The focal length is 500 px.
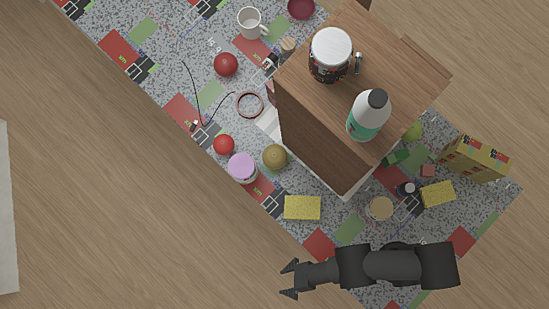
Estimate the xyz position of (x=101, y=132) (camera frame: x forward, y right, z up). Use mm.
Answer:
(2531, -858, 109)

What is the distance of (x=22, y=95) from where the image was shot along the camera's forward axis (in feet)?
8.473

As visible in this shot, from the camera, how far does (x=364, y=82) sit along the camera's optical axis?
3.178ft

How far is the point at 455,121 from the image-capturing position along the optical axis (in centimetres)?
245.8

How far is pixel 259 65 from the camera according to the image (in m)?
1.663

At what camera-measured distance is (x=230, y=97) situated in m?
1.673

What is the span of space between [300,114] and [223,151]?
1.916ft

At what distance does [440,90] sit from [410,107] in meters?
0.069

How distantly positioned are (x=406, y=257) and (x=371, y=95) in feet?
2.083

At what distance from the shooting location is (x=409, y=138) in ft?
5.135

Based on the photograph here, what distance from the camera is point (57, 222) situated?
97.04 inches

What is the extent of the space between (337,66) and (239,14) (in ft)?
2.768

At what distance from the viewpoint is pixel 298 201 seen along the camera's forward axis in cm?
157.0

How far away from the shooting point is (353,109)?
82.8 cm

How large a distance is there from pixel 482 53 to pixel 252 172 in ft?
5.289

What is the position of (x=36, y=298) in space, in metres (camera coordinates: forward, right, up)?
(2.409, -1.121, -0.681)

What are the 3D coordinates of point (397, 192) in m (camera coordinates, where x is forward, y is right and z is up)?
(1.575, 0.392, -0.121)
